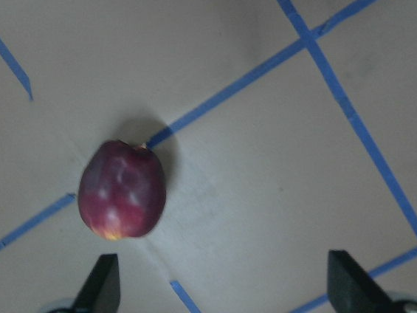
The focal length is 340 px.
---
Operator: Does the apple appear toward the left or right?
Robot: left
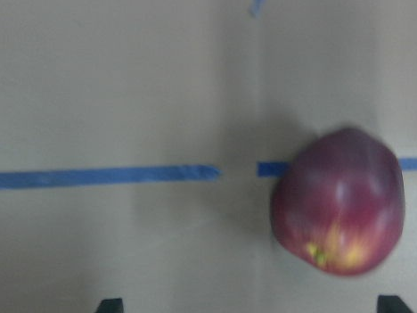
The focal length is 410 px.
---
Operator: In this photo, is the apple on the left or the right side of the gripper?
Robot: right
